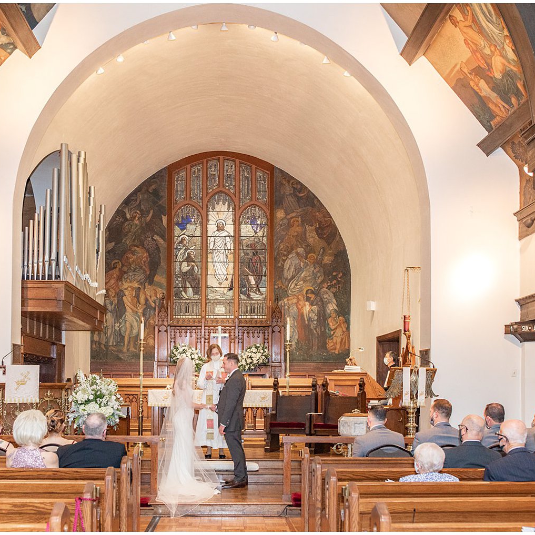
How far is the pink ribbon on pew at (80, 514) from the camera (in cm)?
435.9
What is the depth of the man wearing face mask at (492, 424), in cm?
724.6
